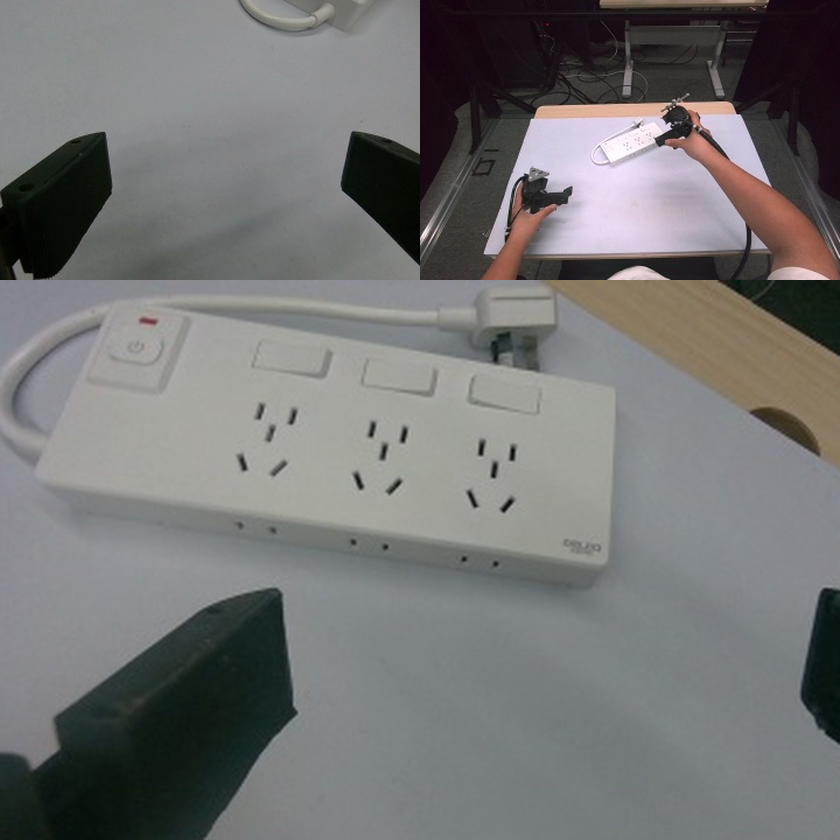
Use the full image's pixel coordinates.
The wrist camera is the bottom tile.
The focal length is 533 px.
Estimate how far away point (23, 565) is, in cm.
20.3
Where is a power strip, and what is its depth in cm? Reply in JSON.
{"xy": [326, 445], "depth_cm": 20.7}
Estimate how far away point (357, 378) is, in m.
0.218
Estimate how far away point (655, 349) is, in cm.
30.1
